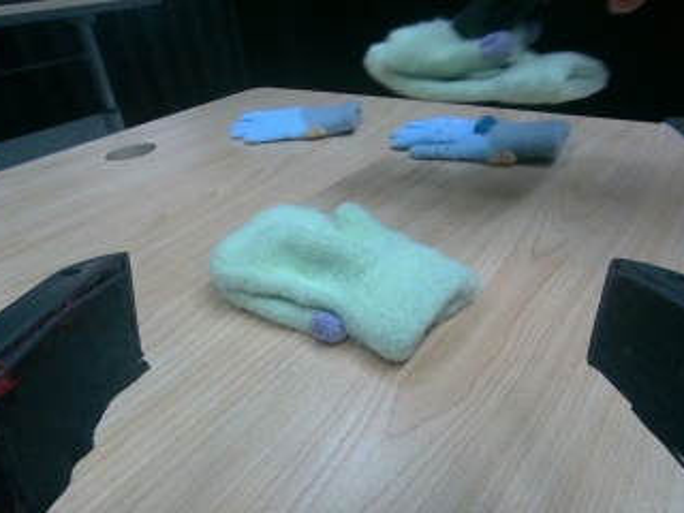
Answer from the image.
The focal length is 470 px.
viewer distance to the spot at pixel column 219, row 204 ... 32 cm
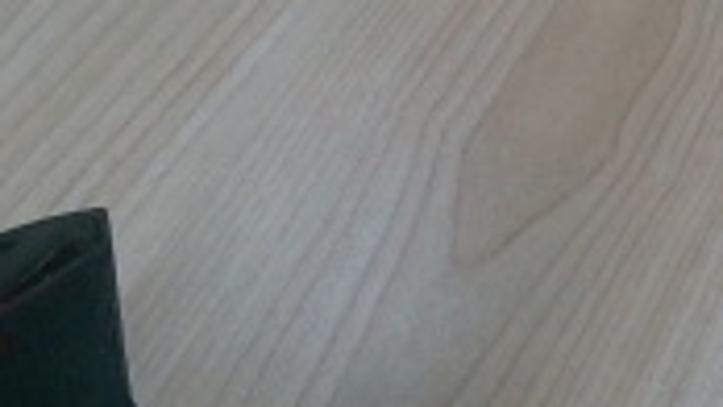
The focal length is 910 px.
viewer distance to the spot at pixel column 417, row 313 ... 13 cm
